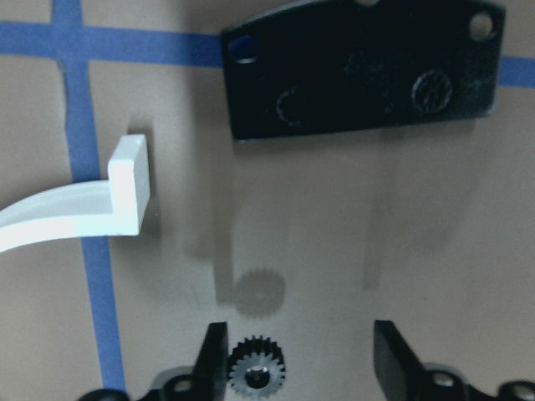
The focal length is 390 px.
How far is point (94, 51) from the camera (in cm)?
12.2
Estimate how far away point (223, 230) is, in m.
0.151
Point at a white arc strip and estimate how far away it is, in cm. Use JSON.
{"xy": [83, 205], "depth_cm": 12.3}
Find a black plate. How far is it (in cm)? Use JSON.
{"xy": [360, 71], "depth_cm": 12.0}
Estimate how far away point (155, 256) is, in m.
0.153
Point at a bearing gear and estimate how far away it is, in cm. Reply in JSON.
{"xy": [257, 374], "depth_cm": 15.0}
